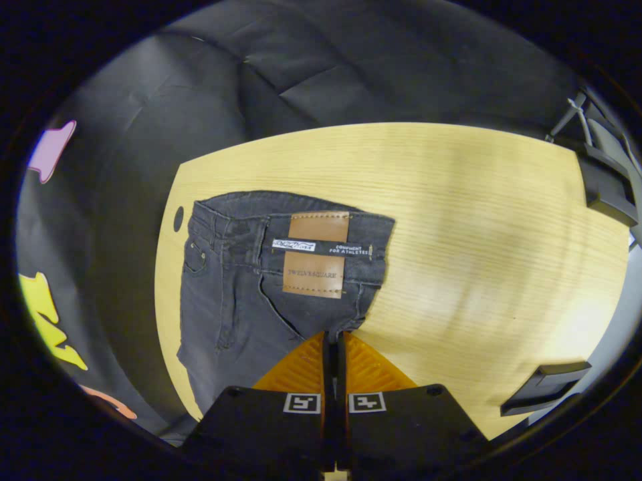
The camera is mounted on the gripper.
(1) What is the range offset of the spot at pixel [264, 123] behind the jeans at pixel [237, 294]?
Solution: Around 32.2 centimetres.
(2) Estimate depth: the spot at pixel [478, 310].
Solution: Around 11.1 centimetres.
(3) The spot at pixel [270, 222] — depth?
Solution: Around 20.2 centimetres.
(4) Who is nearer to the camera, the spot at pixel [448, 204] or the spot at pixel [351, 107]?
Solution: The spot at pixel [448, 204].
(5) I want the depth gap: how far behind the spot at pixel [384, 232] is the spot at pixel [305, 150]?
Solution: Around 5.2 centimetres.
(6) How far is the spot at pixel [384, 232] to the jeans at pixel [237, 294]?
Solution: Around 17.1 centimetres.
